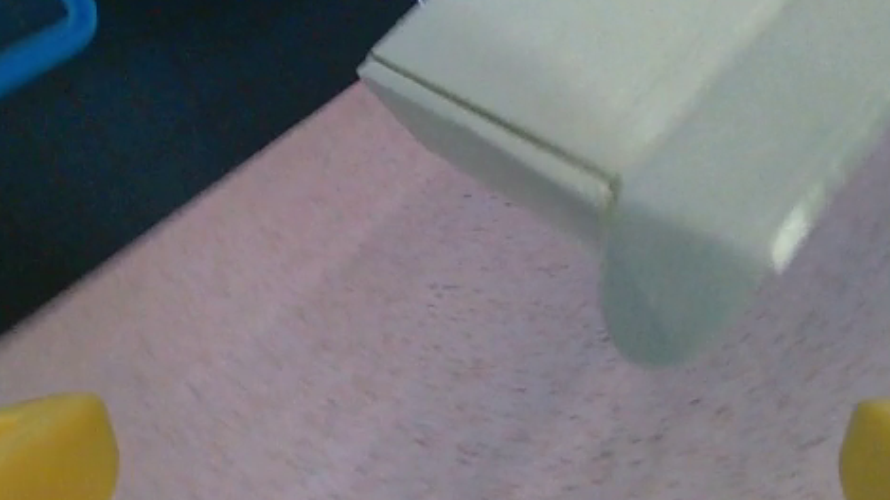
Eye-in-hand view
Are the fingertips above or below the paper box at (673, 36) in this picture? Below
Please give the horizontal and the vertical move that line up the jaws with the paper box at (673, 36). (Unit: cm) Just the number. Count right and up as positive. [4.6, 2.2]
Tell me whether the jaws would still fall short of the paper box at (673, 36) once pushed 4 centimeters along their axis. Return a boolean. True
